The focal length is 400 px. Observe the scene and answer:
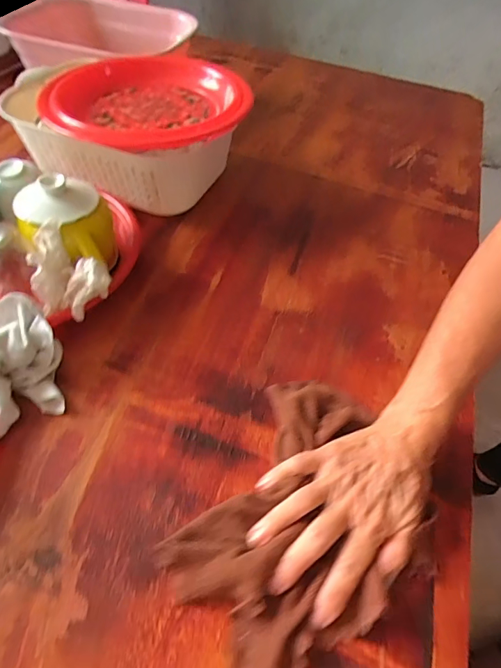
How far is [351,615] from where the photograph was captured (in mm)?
288

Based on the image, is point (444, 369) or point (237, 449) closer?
point (444, 369)

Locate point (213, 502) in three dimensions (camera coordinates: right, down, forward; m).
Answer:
(-0.031, 0.141, 0.334)

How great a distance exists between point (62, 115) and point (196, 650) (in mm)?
534

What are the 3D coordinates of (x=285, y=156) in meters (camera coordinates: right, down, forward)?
(0.058, -0.294, 0.662)

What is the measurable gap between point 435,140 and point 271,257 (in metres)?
0.458

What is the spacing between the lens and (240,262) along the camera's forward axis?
50.7 centimetres

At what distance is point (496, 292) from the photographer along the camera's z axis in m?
0.291

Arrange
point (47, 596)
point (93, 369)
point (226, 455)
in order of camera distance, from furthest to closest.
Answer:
point (93, 369) > point (226, 455) > point (47, 596)

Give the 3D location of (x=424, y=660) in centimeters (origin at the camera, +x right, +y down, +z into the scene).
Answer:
(12.3, 23.0, 28.3)

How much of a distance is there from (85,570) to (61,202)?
33.5 centimetres

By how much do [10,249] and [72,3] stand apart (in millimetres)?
648

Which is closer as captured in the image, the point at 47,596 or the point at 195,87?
the point at 47,596

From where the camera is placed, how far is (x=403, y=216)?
0.595 metres

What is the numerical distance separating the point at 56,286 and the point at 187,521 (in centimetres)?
26.1

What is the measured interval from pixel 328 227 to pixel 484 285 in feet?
0.974

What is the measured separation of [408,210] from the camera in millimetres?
606

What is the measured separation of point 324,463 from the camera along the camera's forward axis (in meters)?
0.339

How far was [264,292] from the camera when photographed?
18.94 inches

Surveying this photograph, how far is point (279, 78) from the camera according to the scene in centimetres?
82.7

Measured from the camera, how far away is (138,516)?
12.73 inches

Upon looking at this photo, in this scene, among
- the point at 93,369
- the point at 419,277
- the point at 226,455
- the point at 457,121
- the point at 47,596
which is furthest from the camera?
the point at 457,121
